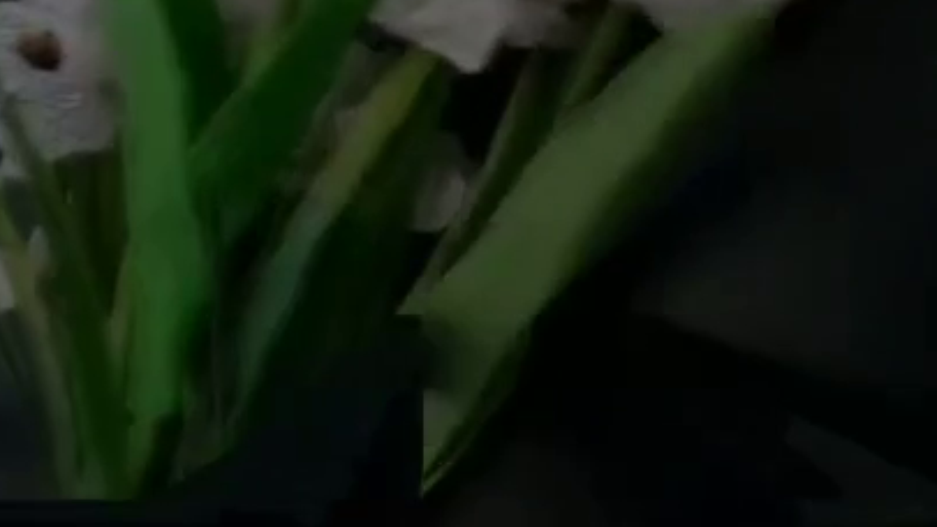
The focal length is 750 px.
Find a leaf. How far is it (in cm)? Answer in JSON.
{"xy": [605, 165], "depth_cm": 8.7}
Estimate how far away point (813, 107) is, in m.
0.09
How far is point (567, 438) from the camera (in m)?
0.11
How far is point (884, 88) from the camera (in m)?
0.09
